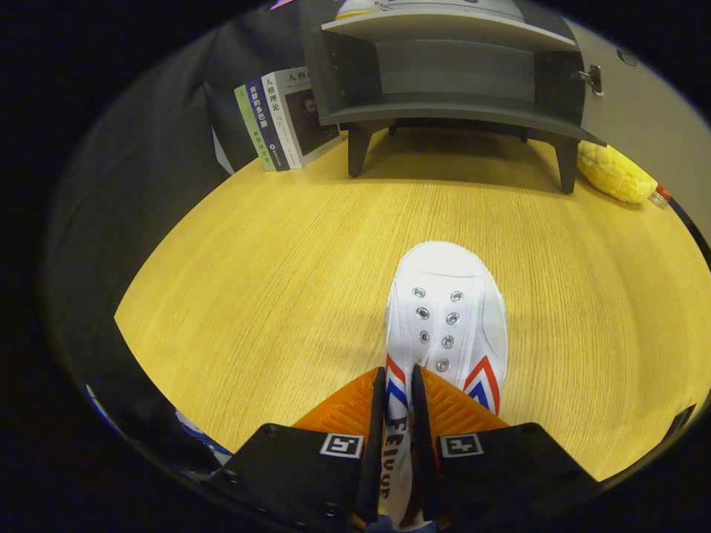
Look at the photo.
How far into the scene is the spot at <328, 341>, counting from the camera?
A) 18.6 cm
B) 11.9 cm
A
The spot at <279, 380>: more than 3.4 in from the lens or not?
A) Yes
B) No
A
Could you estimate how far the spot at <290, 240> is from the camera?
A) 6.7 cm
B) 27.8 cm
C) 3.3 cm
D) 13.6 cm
B
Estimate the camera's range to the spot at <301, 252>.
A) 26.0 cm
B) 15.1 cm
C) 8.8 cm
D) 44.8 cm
A
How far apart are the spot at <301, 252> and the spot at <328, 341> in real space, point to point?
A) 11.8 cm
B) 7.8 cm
A
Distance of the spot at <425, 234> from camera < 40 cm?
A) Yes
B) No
A
